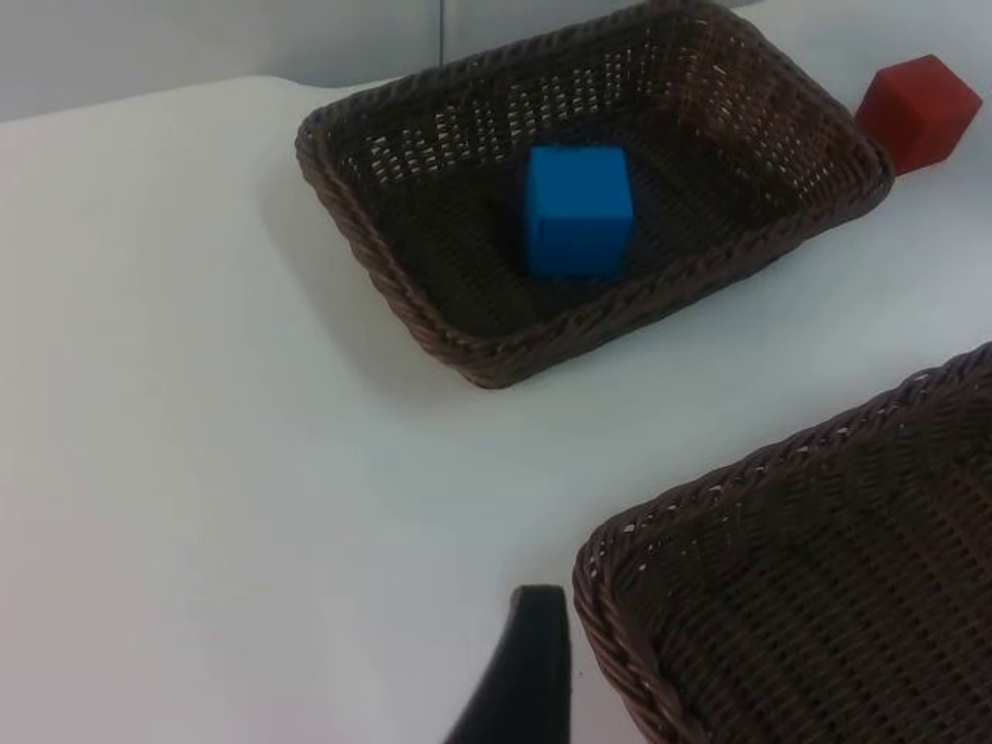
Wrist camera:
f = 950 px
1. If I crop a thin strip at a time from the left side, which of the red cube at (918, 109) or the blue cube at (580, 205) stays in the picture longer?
The red cube.
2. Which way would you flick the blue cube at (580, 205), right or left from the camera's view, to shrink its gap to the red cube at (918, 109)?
Right.
